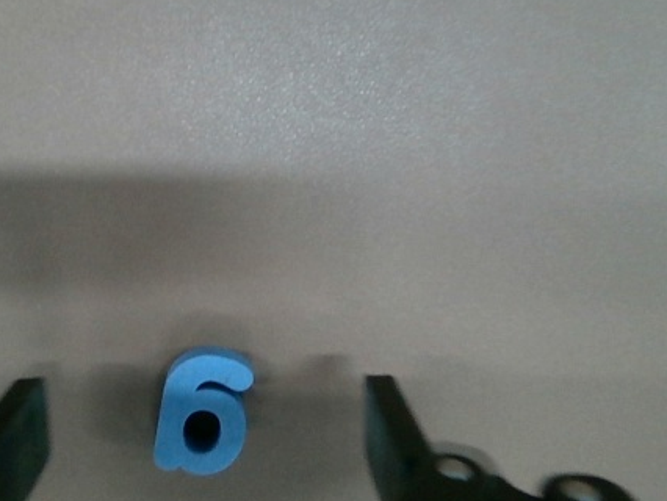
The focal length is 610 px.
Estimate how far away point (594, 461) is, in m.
0.174
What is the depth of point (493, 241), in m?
0.168
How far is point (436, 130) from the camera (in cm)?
16.6
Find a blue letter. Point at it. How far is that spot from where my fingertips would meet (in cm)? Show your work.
Where the fingertips would meet: pixel (206, 393), depth ≈ 16.4 cm
Blue letter: pixel (202, 414), depth ≈ 16.3 cm
Ahead = object depth - fingertip depth = 16.3 - 16.4 = -0.1 cm
Right of the fingertips ≈ -0.1 cm
Down from the fingertips ≈ 0.5 cm
Straight-line distance = √(ahead² + right² + down²) = √((-0.1)² + (-0.1)² + 0.5²) = 0.5 cm
